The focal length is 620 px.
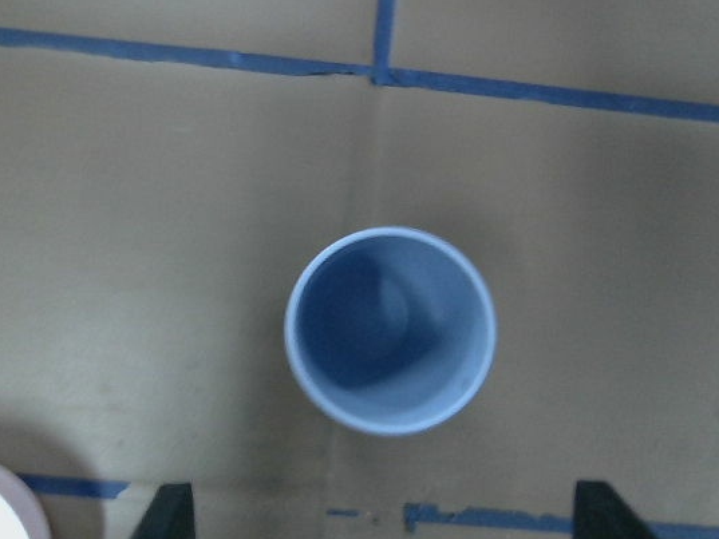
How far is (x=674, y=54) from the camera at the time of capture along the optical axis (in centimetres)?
35.2

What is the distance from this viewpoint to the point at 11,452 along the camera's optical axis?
32.2 centimetres

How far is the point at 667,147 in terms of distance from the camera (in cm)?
35.1

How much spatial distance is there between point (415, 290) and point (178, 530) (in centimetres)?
20.5

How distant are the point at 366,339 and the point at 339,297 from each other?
1.05 inches

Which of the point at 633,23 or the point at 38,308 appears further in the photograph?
the point at 633,23

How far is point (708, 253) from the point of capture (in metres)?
0.35

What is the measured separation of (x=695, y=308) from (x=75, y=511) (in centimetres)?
35.5

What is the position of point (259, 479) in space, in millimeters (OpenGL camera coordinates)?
(-54, -113, -333)

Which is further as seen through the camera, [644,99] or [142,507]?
[644,99]

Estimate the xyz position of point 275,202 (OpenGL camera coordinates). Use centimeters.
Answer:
(-4.6, 3.6, -33.5)

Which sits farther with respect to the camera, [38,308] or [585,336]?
[585,336]

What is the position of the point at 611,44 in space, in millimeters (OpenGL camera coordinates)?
(141, 126, -349)

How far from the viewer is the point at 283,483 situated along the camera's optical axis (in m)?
0.33

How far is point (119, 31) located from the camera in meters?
0.33

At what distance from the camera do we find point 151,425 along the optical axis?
1.077ft

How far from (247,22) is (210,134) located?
0.212 feet

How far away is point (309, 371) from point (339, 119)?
0.15m

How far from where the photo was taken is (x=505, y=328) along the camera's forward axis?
34.4cm

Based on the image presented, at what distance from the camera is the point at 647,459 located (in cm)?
34.9

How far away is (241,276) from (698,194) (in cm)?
25.9
